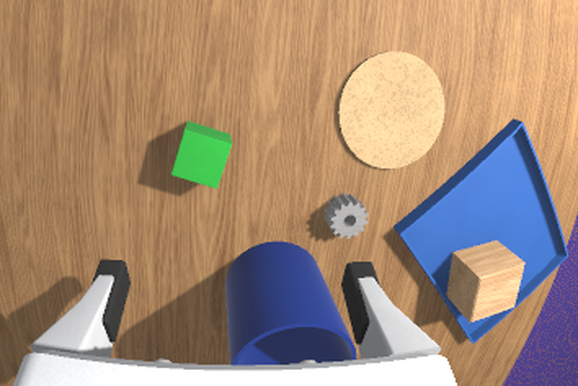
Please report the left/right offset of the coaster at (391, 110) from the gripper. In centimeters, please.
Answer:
11.7cm to the right
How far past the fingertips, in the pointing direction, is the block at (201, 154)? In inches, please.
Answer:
5.1in
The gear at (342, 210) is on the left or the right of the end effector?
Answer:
Right
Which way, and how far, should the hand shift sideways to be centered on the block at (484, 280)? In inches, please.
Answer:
8.2in to the right
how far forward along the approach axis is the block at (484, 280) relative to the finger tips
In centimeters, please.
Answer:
9.7cm
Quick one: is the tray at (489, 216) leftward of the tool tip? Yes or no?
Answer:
No
